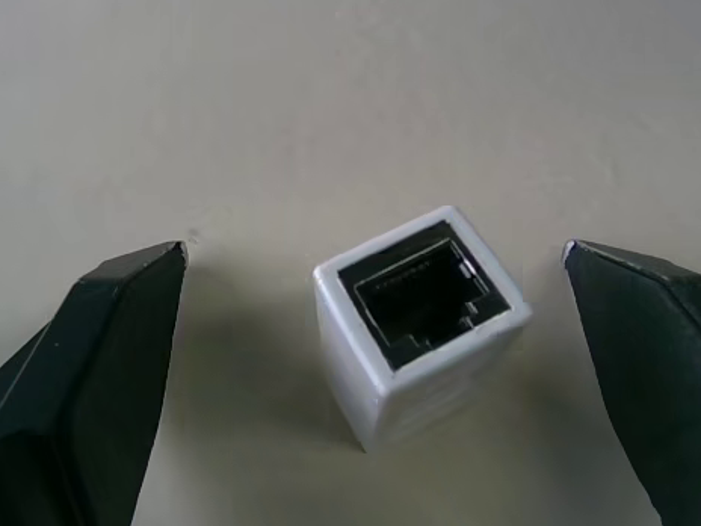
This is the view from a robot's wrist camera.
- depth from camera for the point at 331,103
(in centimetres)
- 12.4 cm
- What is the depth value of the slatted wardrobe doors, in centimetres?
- Not in this picture
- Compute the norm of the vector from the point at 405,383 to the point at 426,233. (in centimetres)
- 2.1 cm
